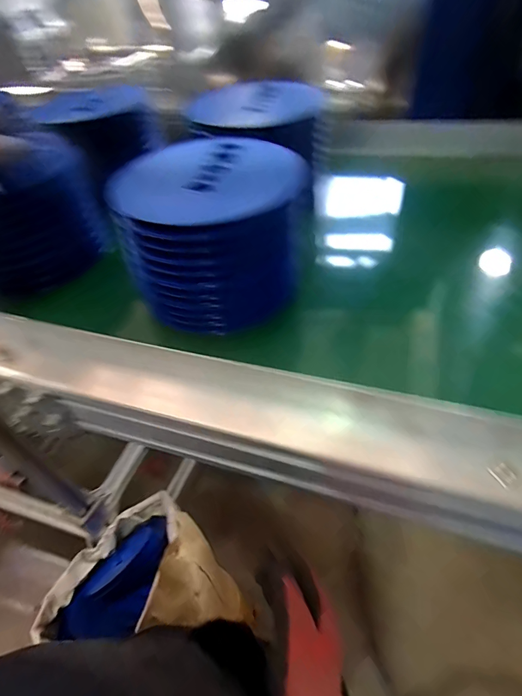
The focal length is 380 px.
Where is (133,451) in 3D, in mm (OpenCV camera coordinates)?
(-323, 264, 969)

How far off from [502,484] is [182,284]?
297 mm

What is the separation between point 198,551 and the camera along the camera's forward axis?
87.9cm

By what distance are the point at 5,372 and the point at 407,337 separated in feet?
5.17

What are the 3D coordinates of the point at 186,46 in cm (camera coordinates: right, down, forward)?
(-25.4, -102.3, 129.1)

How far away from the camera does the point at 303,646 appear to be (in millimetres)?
318

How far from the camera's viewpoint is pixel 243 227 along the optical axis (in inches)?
12.29

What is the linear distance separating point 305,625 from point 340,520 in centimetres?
112.1

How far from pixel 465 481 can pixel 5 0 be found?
188.4cm

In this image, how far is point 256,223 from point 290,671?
0.36m

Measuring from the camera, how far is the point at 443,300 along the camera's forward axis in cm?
158.9

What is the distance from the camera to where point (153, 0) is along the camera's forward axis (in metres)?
1.45

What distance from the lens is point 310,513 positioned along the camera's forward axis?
54.97 inches

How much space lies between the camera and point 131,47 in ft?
5.36

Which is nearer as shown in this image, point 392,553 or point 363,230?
point 363,230

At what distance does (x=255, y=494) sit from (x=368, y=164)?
4.020ft

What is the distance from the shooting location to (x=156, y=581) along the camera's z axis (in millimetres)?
687

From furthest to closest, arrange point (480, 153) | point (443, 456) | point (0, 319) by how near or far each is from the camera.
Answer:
point (480, 153), point (0, 319), point (443, 456)

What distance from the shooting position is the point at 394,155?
0.60 metres

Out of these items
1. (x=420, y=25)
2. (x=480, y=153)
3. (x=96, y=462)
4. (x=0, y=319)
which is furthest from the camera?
(x=96, y=462)

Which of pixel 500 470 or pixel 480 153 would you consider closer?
pixel 500 470

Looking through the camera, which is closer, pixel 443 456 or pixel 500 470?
pixel 500 470

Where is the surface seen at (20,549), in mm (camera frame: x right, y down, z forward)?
(-1015, 851, 1612)
